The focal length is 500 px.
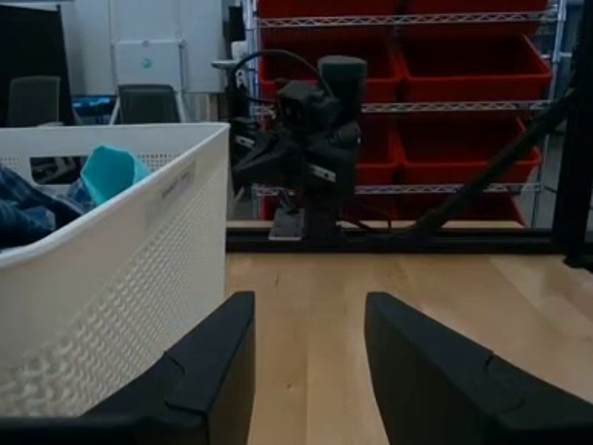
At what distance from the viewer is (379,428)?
37.6 centimetres

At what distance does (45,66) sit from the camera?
4.402 metres

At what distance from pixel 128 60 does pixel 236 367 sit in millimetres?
5316

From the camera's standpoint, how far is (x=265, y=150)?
1.940ft

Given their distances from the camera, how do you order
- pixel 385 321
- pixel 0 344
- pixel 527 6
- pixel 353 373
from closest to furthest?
pixel 385 321
pixel 0 344
pixel 353 373
pixel 527 6

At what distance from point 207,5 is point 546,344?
5.035 meters

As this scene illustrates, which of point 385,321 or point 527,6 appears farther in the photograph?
point 527,6

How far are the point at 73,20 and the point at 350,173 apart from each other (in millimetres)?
5138

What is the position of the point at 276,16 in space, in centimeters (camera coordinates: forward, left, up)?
(190.8, 7.9, 78.7)

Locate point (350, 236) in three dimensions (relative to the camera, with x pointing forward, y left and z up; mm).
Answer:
(797, -84, -22)

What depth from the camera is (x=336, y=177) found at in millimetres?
584

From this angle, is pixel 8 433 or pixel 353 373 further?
pixel 353 373

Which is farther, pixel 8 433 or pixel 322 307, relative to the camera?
pixel 322 307

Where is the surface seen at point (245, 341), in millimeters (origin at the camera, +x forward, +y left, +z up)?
(83, 9, -20)

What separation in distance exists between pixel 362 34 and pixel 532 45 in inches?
28.28

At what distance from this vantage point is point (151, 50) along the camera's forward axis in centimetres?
486.5

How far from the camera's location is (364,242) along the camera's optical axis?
77.4cm

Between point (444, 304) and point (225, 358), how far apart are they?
555 millimetres

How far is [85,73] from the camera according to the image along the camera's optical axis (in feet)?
15.992

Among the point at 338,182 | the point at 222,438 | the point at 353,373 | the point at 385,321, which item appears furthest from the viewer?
the point at 338,182

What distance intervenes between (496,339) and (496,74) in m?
1.876

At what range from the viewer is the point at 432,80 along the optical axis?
2007 millimetres

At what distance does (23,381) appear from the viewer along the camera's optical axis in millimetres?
147
